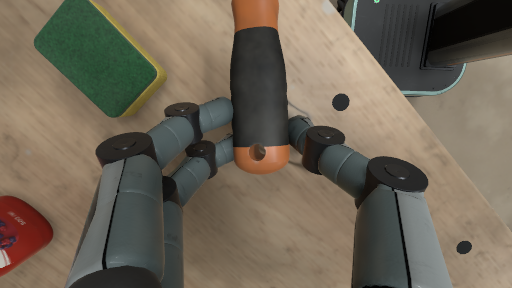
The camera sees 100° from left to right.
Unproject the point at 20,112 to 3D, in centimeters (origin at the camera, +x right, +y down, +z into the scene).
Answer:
(-25.6, -3.4, 23.4)

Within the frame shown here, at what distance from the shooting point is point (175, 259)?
0.222 ft

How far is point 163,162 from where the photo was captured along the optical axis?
3.26 inches

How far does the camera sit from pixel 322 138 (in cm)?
10.1

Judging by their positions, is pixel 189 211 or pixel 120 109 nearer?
pixel 120 109

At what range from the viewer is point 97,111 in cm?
23.4

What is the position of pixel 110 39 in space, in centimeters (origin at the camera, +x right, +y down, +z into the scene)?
(-12.8, -9.2, 18.9)

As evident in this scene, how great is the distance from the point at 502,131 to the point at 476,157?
17.6 centimetres

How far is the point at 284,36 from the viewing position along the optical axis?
21.8 cm

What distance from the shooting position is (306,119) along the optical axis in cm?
11.9

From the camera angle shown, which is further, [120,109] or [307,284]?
[307,284]

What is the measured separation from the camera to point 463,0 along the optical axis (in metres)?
0.66

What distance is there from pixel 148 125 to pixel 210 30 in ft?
0.40

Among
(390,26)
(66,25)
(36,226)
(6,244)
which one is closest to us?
(66,25)

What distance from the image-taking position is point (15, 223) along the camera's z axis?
0.752 feet

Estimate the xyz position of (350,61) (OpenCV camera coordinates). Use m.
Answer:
(0.098, -0.085, 0.222)

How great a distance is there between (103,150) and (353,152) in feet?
0.31

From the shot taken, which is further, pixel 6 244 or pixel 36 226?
pixel 36 226

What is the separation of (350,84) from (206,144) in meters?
0.18

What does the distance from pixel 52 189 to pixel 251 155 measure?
276 millimetres

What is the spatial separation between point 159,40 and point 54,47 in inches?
3.45

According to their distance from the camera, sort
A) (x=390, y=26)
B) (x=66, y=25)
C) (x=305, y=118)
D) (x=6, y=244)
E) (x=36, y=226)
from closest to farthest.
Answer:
(x=305, y=118) → (x=66, y=25) → (x=6, y=244) → (x=36, y=226) → (x=390, y=26)

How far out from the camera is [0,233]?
215mm
